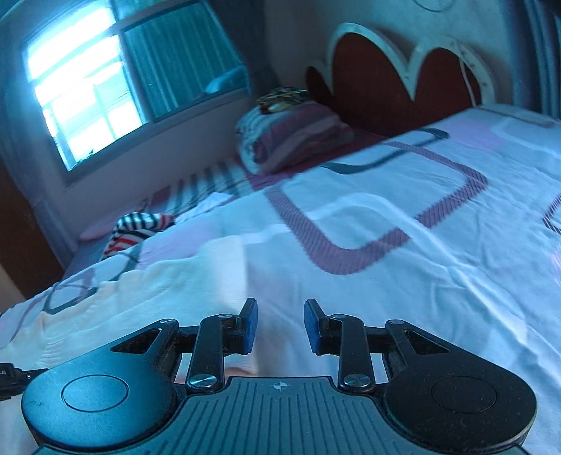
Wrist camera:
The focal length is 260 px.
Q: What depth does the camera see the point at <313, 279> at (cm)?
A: 21.2 cm, roughly.
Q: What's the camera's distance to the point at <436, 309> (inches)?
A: I'd say 5.9 in.
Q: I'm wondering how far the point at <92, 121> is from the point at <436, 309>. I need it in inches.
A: Straight line: 89.2 in.
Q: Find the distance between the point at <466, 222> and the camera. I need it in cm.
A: I'd say 20.2 cm.
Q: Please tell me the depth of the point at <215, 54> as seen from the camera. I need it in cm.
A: Its depth is about 154.1 cm.
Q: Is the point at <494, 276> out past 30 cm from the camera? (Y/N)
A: N.
